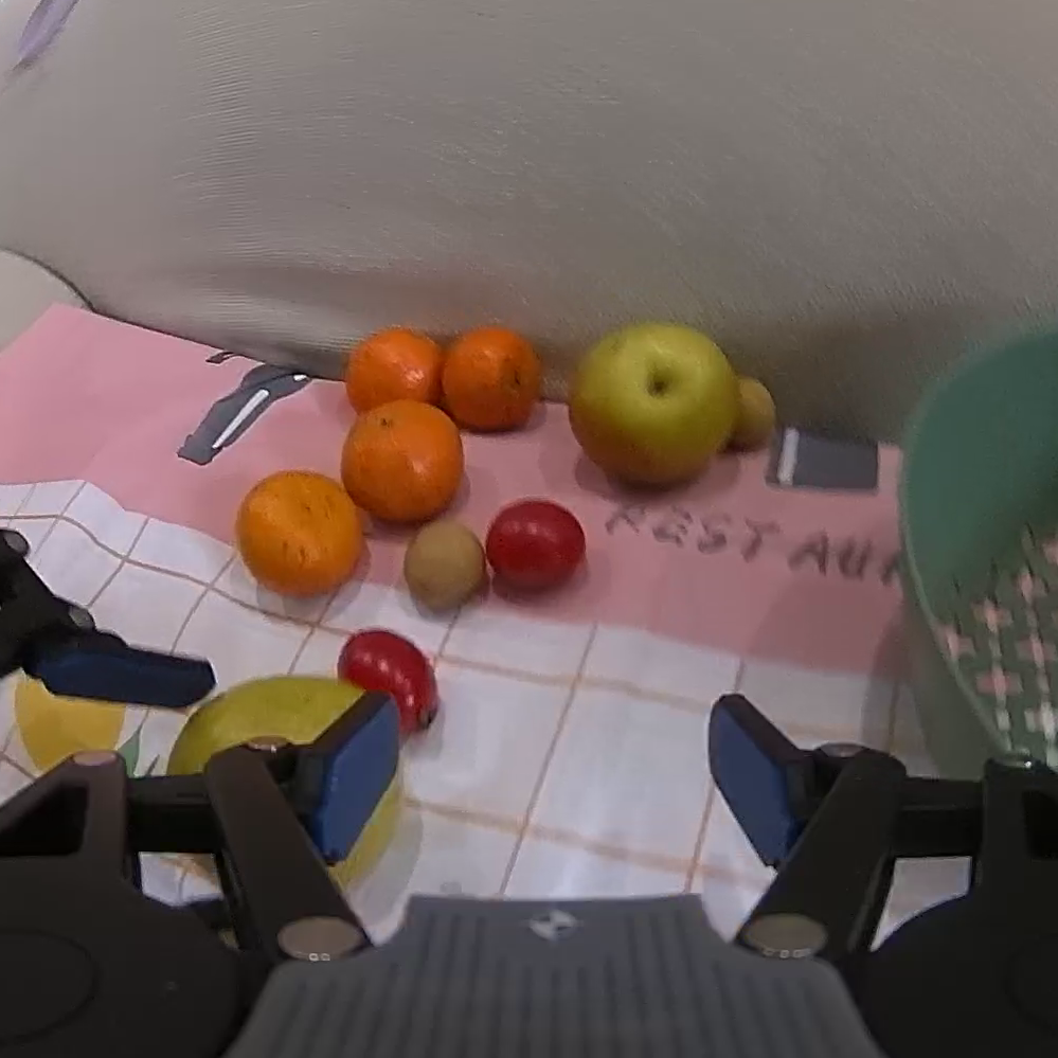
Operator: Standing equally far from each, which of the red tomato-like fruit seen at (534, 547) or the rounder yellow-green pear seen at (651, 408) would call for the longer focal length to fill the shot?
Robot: the red tomato-like fruit
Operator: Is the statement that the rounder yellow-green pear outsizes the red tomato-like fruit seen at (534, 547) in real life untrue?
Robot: no
